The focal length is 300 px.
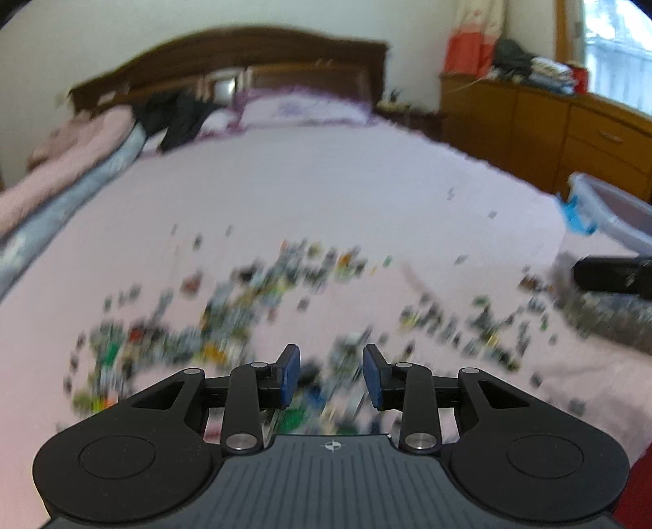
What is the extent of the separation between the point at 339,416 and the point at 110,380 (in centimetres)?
20.5

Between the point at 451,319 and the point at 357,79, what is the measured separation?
187.4 centimetres

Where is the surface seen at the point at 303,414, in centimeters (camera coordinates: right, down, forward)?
(-2.2, 9.9, 20.4)

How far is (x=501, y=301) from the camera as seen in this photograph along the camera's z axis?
0.997 feet

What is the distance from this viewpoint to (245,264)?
1.186 feet

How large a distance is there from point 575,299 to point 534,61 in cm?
183.9

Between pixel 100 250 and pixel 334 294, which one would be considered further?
pixel 100 250

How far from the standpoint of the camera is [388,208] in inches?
19.77

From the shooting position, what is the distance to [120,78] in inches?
48.38

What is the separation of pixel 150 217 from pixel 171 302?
306 millimetres

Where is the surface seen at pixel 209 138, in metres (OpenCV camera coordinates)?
(-0.561, -0.623, 1.182)

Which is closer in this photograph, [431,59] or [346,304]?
[346,304]

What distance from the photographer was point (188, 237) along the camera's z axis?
0.425 meters

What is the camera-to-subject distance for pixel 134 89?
4.305 feet

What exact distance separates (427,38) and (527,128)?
106.5 centimetres

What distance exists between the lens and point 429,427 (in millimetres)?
63

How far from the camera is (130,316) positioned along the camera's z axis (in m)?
0.279

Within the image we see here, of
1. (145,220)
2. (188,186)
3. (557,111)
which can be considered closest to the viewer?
(145,220)

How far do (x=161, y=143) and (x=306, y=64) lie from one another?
1025 millimetres

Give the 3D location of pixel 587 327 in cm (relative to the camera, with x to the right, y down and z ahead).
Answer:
(29.2, 5.8, 25.9)

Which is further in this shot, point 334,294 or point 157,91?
point 157,91

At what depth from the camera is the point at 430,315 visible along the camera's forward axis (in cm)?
28.8

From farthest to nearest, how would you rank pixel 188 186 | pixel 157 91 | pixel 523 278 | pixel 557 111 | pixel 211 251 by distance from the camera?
pixel 157 91 > pixel 557 111 > pixel 188 186 > pixel 211 251 > pixel 523 278
